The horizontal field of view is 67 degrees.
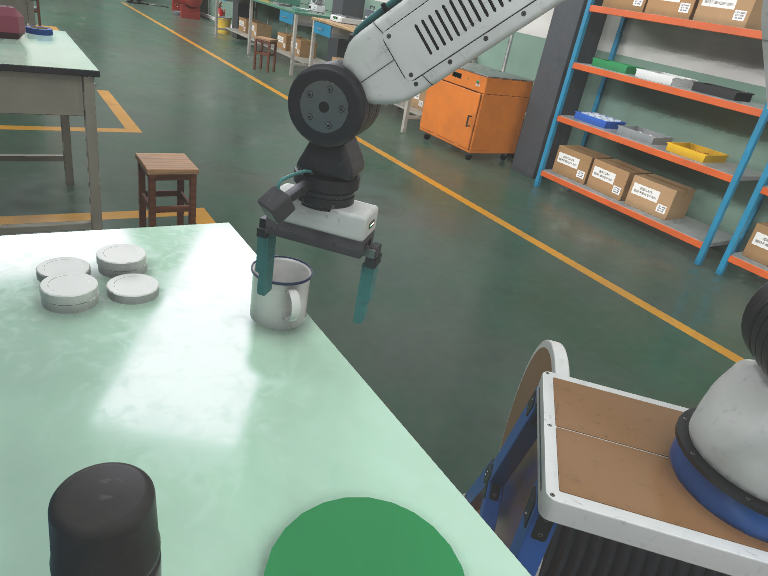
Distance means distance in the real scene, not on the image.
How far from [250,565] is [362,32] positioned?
0.48m

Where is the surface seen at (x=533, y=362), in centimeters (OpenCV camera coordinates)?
(30.8, 15.3, 120.2)

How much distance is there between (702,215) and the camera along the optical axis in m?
4.23

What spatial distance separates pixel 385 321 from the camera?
2.51 meters

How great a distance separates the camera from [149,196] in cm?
254.3

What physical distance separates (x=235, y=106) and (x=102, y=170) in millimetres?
2417

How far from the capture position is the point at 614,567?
3.047ft

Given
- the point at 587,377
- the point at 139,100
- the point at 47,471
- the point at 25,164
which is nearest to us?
the point at 47,471

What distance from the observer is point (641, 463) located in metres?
0.66

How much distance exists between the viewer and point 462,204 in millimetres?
4145

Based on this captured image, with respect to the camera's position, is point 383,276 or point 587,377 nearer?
point 587,377

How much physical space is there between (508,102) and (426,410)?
3899mm

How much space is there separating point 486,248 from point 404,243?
0.51 m

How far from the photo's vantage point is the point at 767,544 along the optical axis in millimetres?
585

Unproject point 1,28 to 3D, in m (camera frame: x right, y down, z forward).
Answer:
(-1.602, -1.087, 2.444)

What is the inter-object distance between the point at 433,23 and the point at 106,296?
608 millimetres

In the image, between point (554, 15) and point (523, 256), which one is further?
point (554, 15)

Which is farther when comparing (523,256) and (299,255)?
(523,256)

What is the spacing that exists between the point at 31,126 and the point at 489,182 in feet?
11.20

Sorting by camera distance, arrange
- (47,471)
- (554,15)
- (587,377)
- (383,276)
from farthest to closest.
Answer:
1. (554,15)
2. (383,276)
3. (587,377)
4. (47,471)

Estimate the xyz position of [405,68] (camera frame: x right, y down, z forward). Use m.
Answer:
(0.019, -0.198, 0.525)

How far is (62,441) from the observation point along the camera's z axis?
1.943 ft

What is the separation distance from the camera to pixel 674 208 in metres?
4.09
